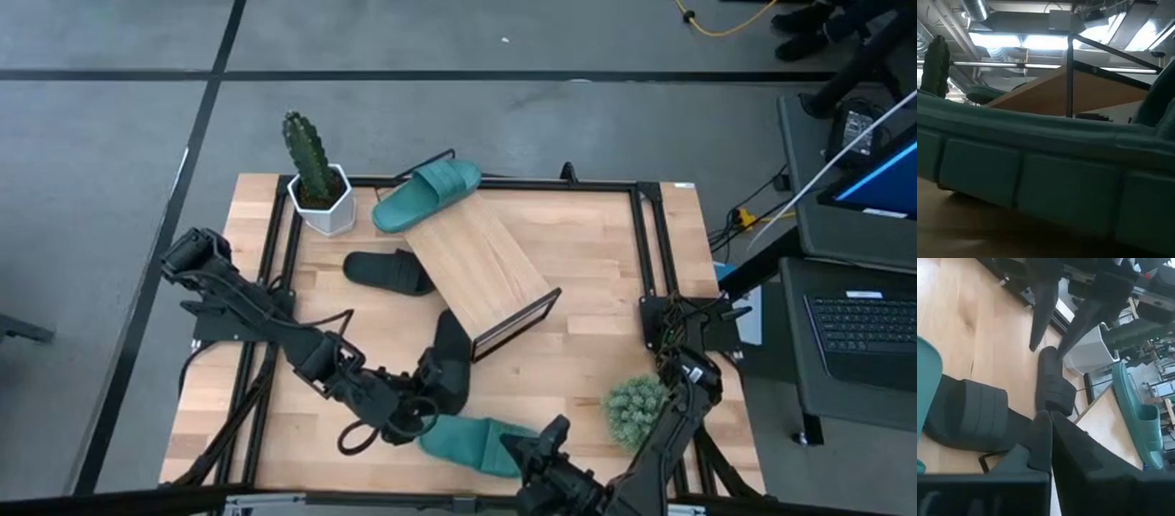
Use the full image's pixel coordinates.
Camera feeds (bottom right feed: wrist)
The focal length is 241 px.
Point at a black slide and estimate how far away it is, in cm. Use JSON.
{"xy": [969, 416], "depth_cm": 30.5}
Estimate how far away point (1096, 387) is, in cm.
79.7
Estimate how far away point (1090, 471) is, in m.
0.059
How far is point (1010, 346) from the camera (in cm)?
49.9
